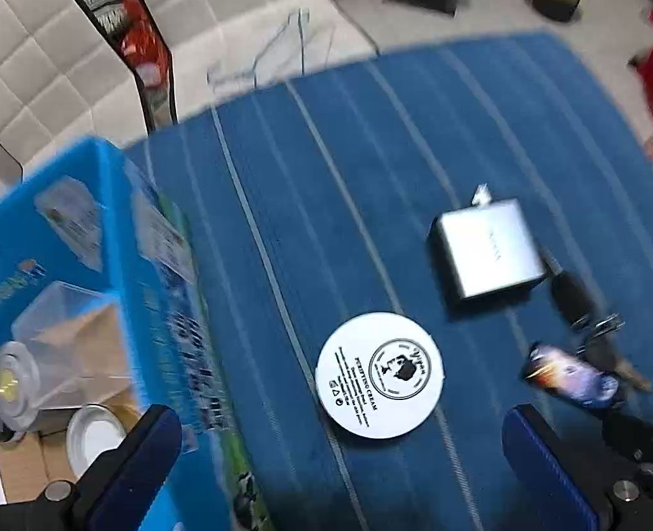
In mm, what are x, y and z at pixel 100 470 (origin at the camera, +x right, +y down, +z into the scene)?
(-53, 46, 70)

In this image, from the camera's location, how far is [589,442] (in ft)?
0.624

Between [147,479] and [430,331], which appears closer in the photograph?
[147,479]

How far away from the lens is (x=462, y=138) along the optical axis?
0.263m

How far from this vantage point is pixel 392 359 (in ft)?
0.623

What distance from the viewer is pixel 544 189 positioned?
0.244 metres

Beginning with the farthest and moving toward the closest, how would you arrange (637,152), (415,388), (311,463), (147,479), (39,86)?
(39,86)
(637,152)
(311,463)
(415,388)
(147,479)

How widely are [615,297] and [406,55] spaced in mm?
252

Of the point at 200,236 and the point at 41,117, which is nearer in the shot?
the point at 200,236

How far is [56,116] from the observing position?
74.4 centimetres

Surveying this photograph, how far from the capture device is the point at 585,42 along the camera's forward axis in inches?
44.28

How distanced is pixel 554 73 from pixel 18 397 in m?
0.494

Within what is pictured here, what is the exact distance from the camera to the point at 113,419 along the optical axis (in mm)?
214

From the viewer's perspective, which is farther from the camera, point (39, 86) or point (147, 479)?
point (39, 86)

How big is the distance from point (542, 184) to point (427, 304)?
0.407 feet

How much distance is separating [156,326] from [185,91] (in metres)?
0.691

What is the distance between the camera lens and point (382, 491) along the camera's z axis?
7.95 inches

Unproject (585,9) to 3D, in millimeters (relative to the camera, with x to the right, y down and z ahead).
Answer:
(1139, -1189, 1188)

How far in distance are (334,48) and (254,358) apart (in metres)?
0.653

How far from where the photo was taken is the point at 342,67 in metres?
0.298

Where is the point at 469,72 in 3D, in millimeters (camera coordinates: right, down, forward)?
(116, -163, 282)

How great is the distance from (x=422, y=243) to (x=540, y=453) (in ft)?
0.585

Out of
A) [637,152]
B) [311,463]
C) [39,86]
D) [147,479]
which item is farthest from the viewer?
[39,86]
